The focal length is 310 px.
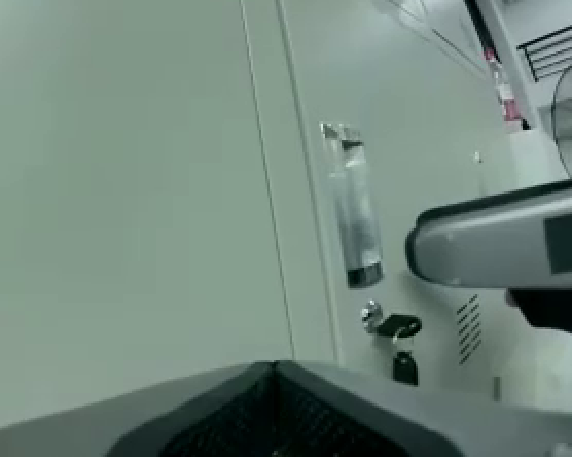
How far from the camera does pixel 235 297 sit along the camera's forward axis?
0.142 meters

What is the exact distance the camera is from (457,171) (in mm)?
325

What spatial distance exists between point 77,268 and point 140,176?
1.78 inches

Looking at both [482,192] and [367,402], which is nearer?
[367,402]

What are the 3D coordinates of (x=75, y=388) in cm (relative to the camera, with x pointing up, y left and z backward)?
(-6.1, 7.7, -9.6)

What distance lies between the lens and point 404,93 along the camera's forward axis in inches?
10.61

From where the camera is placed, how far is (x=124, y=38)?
0.386 feet

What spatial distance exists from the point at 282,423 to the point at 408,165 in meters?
0.222

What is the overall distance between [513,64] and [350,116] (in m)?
5.922

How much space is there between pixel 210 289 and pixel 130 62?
0.360ft

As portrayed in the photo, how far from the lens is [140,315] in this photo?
0.378 feet

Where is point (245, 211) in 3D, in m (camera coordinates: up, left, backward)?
(0.008, 0.019, -0.150)

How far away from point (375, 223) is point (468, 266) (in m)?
0.107

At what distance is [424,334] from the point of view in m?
0.243

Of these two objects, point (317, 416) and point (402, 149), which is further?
point (402, 149)

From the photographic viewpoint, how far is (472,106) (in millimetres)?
409

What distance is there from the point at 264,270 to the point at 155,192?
0.065 m

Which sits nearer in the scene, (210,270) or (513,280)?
(513,280)

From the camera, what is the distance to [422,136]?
280mm

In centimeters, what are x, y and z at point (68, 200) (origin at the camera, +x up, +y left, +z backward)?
(1.0, 8.2, -10.2)

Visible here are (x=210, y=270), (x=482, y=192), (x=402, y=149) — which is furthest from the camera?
(x=482, y=192)

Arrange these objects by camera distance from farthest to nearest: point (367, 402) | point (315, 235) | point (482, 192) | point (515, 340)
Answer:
point (515, 340) > point (482, 192) > point (315, 235) > point (367, 402)

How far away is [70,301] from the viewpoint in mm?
99
